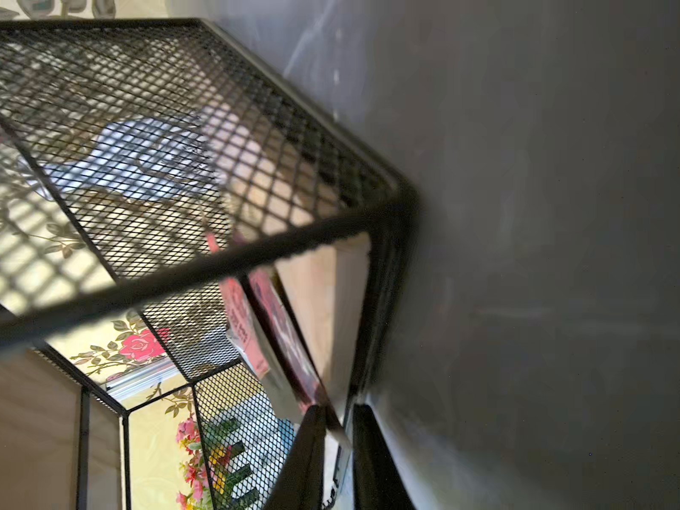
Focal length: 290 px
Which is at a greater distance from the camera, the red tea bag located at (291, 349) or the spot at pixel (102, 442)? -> The spot at pixel (102, 442)
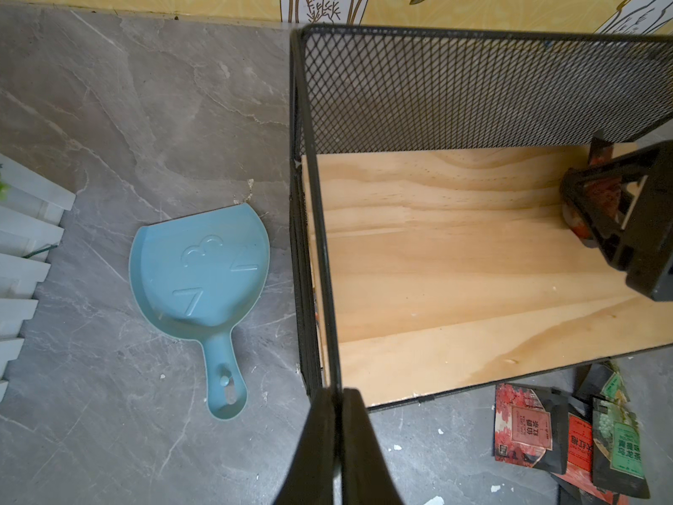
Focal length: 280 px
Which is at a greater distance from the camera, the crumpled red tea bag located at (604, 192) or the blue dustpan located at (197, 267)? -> The blue dustpan
